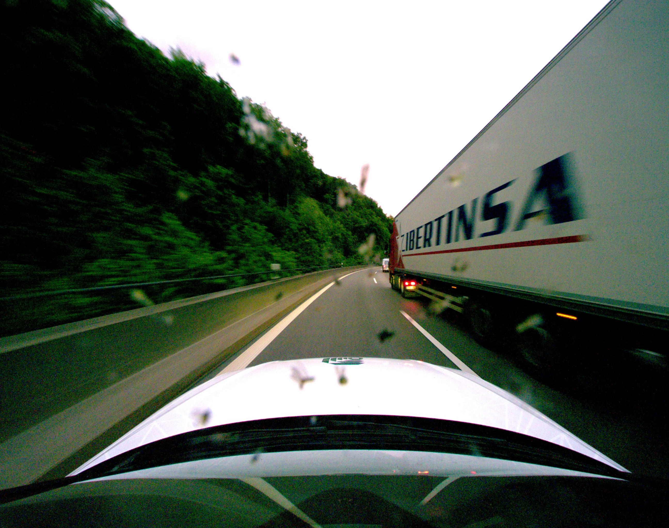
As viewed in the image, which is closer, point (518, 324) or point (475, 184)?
point (518, 324)

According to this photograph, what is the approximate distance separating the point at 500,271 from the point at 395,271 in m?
9.40

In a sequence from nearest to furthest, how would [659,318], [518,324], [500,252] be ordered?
[659,318] → [518,324] → [500,252]

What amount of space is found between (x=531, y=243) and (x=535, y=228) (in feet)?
0.65

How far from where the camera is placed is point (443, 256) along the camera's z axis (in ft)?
20.8

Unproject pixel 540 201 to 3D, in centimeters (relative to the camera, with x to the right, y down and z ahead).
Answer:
(248, -74, 308)

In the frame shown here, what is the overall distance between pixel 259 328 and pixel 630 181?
18.9 ft

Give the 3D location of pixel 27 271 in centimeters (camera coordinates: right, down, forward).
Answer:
(-2613, 72, 2098)

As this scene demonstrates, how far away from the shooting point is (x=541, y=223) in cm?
307

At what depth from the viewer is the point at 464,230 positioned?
5.17 m

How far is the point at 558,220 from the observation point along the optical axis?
2.82 metres

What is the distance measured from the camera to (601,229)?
7.68ft

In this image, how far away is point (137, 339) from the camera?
126 inches

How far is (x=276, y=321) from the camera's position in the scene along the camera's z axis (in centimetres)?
656

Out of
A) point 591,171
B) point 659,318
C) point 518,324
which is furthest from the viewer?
point 518,324

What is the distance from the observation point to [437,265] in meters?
6.73

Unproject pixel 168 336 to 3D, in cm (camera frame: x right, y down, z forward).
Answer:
(-254, 109, 374)

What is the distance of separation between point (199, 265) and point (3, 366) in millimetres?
23925

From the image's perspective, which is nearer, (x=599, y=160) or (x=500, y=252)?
(x=599, y=160)

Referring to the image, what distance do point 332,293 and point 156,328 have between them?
9485 millimetres

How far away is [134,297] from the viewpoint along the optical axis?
69.7 ft

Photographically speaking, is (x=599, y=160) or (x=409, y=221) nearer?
(x=599, y=160)

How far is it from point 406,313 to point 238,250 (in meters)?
35.8
